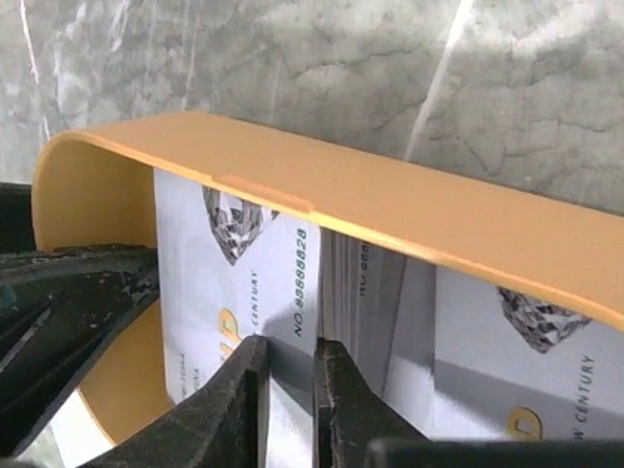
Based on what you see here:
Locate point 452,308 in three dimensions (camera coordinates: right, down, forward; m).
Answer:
(0.029, 0.016, 0.134)

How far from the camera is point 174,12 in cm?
18.5

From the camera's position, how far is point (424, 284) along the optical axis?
13.9 centimetres

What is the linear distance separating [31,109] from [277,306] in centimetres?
17.0

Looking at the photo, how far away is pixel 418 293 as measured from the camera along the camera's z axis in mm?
141

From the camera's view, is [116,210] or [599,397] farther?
[116,210]

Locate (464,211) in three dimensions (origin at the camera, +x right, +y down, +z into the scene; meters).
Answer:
(0.026, -0.004, 0.111)

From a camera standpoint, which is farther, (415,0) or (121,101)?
(121,101)

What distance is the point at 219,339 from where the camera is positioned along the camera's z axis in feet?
0.542

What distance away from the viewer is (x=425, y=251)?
0.097 meters

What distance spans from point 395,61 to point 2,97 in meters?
0.203

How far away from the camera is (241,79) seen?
0.571ft

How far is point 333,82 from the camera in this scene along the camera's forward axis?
0.153 m

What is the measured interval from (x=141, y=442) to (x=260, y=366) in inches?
1.93

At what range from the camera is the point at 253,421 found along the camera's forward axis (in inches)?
4.47

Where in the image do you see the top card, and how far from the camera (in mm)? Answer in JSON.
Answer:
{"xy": [222, 291], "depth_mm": 159}

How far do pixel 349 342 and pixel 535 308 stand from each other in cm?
4.2

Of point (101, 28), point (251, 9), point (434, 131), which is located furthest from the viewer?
point (101, 28)
